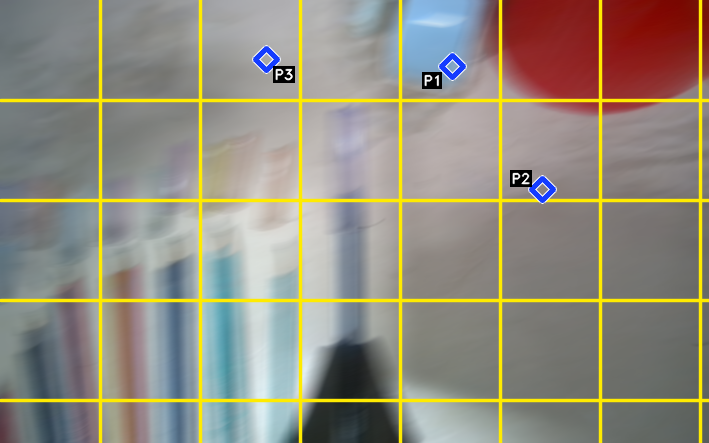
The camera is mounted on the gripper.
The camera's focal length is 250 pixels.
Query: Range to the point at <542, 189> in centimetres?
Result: The depth is 13.0 cm.
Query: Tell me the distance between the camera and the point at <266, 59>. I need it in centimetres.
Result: That's 18.4 cm.
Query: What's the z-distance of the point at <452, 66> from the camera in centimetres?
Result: 11.9 cm or so.
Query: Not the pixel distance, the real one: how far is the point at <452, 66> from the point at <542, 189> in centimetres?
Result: Around 7.5 cm.
